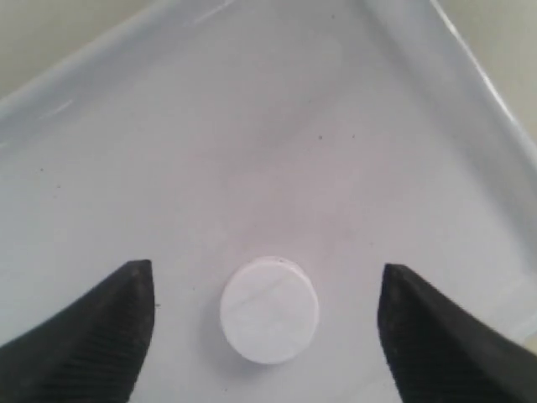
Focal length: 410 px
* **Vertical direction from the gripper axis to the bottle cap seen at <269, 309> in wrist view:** down
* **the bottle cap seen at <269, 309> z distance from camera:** 16.1 cm
